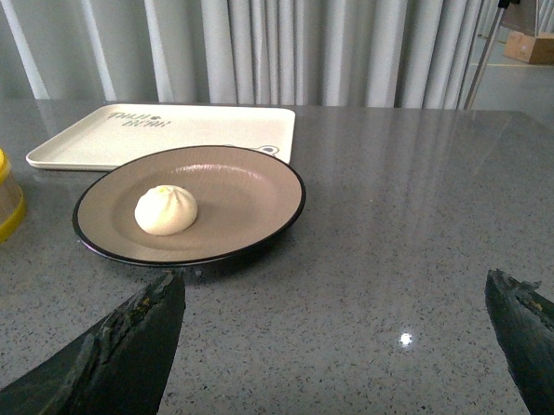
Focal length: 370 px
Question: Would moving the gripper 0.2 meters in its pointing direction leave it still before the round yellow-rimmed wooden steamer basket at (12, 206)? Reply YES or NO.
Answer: YES

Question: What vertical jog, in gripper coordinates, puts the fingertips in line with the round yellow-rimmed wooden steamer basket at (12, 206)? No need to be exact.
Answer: 14 centimeters down

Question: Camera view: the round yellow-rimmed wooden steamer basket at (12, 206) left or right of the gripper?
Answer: left

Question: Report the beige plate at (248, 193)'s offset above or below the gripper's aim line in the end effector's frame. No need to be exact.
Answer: 14 centimeters down

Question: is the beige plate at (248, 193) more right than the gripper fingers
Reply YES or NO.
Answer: NO

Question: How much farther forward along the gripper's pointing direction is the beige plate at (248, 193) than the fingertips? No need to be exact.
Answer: 29 centimeters

